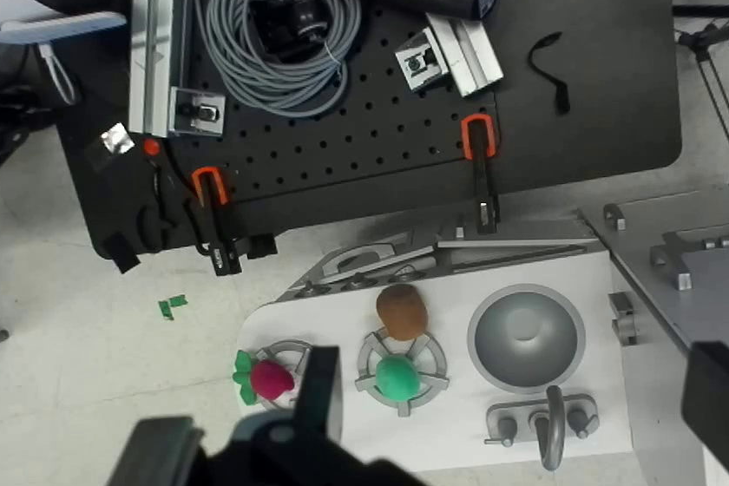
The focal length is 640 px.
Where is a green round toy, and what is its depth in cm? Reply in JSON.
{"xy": [397, 377], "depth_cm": 85.8}
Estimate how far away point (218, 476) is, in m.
0.112
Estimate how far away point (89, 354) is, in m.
1.604
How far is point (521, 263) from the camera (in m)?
0.875
